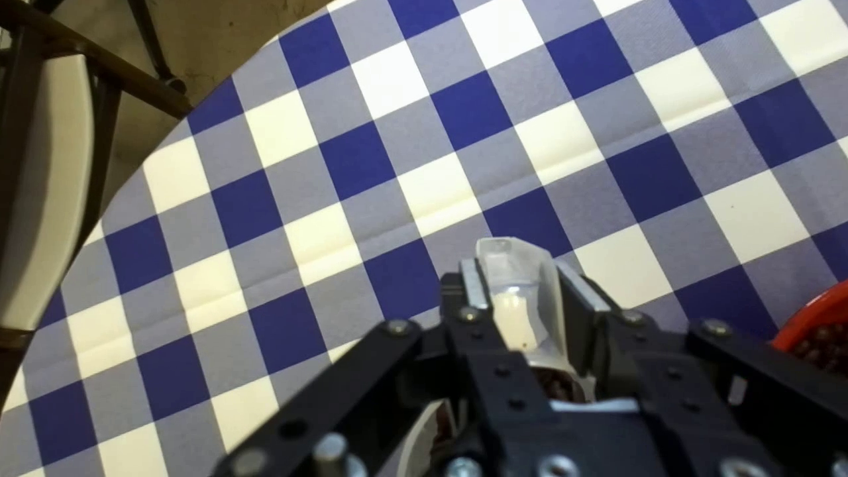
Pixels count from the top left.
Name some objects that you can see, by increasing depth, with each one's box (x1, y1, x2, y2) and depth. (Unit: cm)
1. red bowl: [772, 280, 848, 352]; 24.8 cm
2. chair: [0, 0, 191, 362]; 70.1 cm
3. chair: [32, 0, 186, 94]; 107.1 cm

